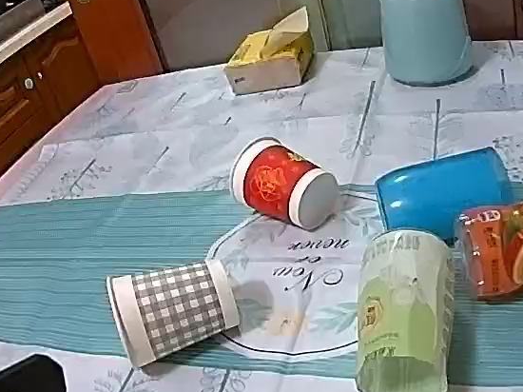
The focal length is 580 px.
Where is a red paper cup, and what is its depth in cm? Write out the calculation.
Pixel: (276, 181)
Edge pixels: (237, 159), (332, 215)
Size in pixels = √((332 − 237)² + (215 − 159)²) = 110 px
True size ≈ 9.8 cm
Depth = focal length × true size / size in pixels = 580 × 9.8 / 110 = 51.7 cm
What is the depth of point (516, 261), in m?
0.367
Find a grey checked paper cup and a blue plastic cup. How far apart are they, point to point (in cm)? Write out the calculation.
Grey checked paper cup: pixel (164, 309), depth ≈ 39.7 cm
Blue plastic cup: pixel (429, 193), depth ≈ 43.3 cm
Gap in the image plane ≈ 21.1 cm
Depth gap = 43.3 − 39.7 = 3.6 cm
Distance = √(gap in the image plane² + depth gap²) = √(21.1² + 3.6²) = 21.4 cm
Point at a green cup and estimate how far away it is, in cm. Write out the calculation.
Pixel: (408, 270)
Edge pixels: (358, 316), (451, 321)
Size in pixels = √((451 − 358)² + (321 − 316)²) = 93 px
True size ≈ 5.7 cm
Depth = focal length × true size / size in pixels = 580 × 5.7 / 93 = 35.5 cm
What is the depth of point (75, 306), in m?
0.509
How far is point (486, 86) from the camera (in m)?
0.654
